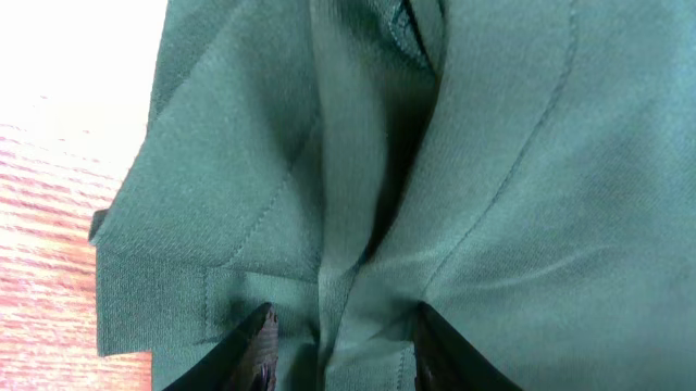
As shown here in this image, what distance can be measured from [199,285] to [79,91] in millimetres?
53

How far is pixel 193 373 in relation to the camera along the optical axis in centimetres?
6.0

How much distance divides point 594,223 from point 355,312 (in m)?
0.07

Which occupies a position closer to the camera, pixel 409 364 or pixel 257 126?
pixel 257 126

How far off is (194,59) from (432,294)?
0.288 ft

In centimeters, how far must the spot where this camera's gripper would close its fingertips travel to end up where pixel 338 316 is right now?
0.2

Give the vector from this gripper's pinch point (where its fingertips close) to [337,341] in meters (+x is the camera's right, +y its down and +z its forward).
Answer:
(-0.002, 0.007, 0.004)

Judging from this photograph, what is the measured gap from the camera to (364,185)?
0.294 ft

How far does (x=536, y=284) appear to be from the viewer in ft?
0.35

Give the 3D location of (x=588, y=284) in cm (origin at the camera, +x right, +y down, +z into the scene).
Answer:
(7.6, 2.8, 11.0)

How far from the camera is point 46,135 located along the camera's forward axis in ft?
0.26

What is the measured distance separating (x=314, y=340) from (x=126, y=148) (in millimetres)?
70

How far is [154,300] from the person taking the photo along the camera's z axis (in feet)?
0.29

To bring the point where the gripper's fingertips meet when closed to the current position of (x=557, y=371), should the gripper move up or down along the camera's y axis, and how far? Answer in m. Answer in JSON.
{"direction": "down", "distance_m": 0.028}

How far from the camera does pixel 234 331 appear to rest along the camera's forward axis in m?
0.07

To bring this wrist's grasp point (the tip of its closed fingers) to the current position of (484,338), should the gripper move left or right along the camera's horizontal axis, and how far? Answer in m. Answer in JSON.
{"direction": "right", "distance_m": 0.045}

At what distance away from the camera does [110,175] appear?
8.4cm

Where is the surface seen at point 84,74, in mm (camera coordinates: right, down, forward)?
(-58, -27, 77)

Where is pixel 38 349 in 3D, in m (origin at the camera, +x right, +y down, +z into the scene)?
(-0.083, 0.041, 0.094)

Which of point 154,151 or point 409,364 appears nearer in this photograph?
point 154,151

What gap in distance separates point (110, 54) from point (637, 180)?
0.453 ft

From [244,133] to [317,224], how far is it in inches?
1.13

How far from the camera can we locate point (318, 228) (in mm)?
92

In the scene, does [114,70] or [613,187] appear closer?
[114,70]

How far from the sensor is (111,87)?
0.08m
